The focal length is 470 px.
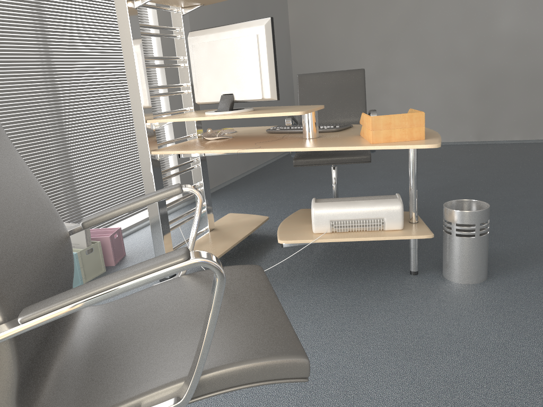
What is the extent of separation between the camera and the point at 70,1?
10.1ft

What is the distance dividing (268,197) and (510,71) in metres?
3.58

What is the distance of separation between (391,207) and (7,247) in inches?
67.7

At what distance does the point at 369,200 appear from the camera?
88.8 inches

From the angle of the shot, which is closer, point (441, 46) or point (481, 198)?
point (481, 198)

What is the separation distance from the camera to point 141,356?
95cm

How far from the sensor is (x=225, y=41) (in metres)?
2.27

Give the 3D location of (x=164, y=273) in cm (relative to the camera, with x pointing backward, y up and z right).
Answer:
(-73, -11, -17)

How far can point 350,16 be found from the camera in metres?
6.18

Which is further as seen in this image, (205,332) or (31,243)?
(31,243)

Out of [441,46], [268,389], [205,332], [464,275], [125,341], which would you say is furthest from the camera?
[441,46]

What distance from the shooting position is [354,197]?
2.32 meters

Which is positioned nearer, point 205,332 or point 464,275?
point 205,332

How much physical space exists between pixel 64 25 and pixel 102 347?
2665 millimetres

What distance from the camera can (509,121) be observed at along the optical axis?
5.80 m

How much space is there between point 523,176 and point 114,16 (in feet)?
12.0

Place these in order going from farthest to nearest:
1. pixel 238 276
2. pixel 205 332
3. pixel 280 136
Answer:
1. pixel 280 136
2. pixel 238 276
3. pixel 205 332

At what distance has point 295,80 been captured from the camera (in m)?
6.70

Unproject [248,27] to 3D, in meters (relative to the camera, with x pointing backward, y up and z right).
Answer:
(-2.19, 0.82, -0.11)

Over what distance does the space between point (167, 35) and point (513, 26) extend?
466cm

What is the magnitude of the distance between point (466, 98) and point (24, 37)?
5.04m

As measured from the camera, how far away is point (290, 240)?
226 centimetres

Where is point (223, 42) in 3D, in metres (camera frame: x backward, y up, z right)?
(-2.28, 0.78, -0.23)
